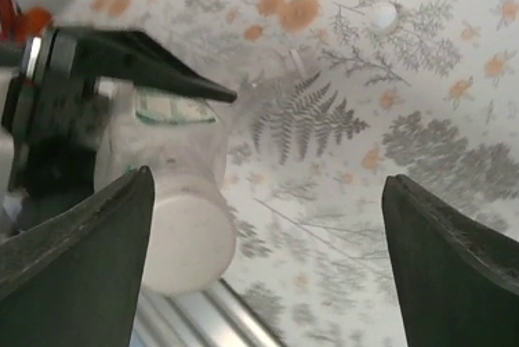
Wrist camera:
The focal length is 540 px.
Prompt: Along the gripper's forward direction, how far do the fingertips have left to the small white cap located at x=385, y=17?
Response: 33.3 cm

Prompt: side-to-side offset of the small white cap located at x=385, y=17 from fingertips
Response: right by 11.0 cm

